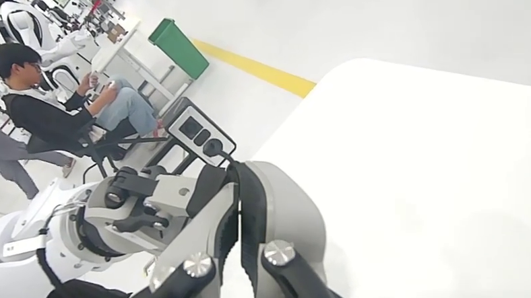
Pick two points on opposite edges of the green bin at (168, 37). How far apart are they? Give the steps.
Actual span ≈ 49.7 cm
Edge pixels: (157, 27), (204, 69)
Span in pixels = sqrt((204 - 157)^2 + (69 - 27)^2) = 63 px
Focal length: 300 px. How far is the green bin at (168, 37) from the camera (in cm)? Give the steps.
Distance = focal length * actual span / span in pixels = 300 * 49.7 / 63 = 236.7 cm
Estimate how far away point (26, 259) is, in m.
0.279
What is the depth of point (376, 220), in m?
0.317
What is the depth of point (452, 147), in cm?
30.8
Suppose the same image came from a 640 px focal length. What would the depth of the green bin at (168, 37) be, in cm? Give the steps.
Distance = focal length * actual span / span in pixels = 640 * 49.7 / 63 = 504.9 cm
